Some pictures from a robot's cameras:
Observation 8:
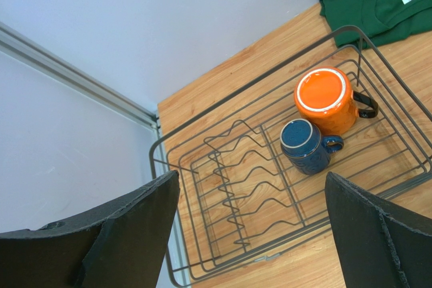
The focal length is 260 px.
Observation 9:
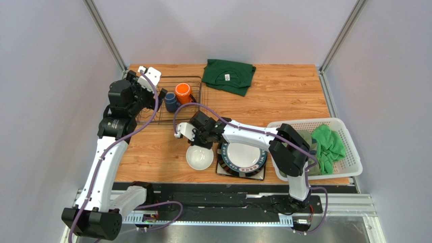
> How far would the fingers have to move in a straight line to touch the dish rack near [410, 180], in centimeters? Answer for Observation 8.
About 32.6 centimetres.
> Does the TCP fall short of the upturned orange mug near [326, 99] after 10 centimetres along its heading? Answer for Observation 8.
Yes.
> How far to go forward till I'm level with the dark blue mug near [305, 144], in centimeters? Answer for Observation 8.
Around 15.4 centimetres to go.
